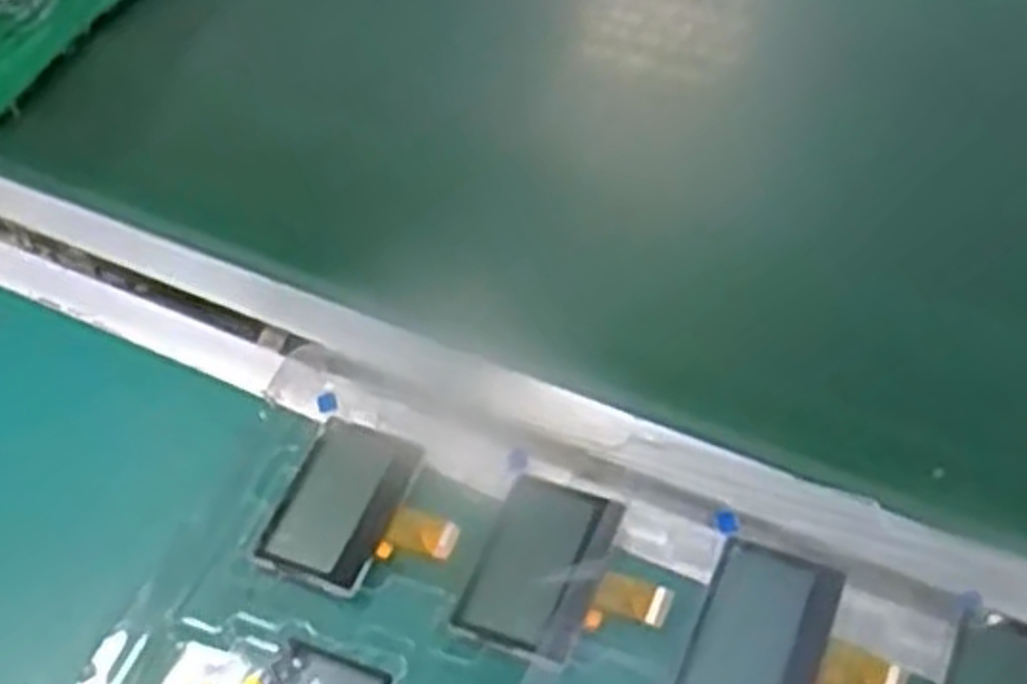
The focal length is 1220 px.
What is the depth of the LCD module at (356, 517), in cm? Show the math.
Endpoints: (290, 483), (450, 554)
Physical size ≈ 4.6 cm
Size in pixels = sqrt((450 - 290)^2 + (554 - 483)^2) = 175 px
Distance = focal length * physical size / size in pixels = 1220 * 4.6 / 175 = 32.1 cm
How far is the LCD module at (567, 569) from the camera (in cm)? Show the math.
Endpoints: (484, 547), (666, 618)
Physical size ≈ 4.8 cm
Size in pixels = sqrt((666 - 484)^2 + (618 - 547)^2) = 195 px
Distance = focal length * physical size / size in pixels = 1220 * 4.8 / 195 = 30.0 cm
